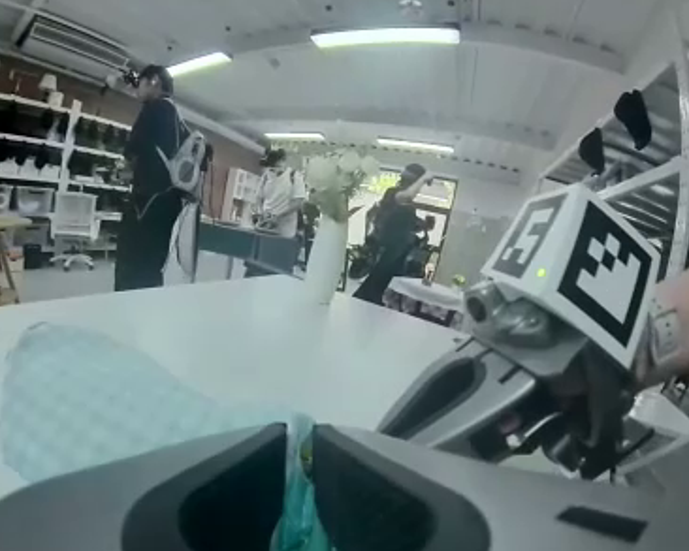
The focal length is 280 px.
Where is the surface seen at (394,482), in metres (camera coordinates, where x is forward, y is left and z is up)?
(0.071, -0.016, -0.059)

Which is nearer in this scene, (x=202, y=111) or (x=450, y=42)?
(x=450, y=42)

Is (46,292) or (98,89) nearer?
(46,292)

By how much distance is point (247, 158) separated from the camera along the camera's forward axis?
5.120 metres

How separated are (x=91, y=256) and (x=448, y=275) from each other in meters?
5.872

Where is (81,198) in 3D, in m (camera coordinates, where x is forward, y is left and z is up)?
(2.299, 2.852, 0.913)

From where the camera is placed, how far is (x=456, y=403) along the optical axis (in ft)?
0.479

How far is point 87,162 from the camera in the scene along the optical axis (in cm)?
257.0

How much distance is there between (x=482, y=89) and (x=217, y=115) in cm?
423.7

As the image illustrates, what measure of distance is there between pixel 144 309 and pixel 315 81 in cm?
410.2

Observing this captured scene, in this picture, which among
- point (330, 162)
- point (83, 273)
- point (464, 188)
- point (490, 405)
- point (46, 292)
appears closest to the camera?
point (490, 405)

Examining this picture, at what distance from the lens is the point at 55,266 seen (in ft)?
7.363

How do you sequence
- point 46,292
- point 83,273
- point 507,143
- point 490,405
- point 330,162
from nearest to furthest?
point 490,405, point 330,162, point 46,292, point 83,273, point 507,143

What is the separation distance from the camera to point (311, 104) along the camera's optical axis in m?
4.173

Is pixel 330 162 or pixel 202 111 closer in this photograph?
pixel 330 162

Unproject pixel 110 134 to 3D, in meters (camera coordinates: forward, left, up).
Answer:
(2.717, 2.935, 1.902)

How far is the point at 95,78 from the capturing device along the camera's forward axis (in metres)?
2.514

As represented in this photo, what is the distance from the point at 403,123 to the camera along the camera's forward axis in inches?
160.39

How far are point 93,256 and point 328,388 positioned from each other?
164.95 inches

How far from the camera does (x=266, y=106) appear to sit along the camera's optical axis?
4.355 meters

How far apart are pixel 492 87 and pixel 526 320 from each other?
12.400 ft

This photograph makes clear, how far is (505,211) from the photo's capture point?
4985 mm

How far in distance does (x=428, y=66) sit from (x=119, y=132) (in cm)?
385.5
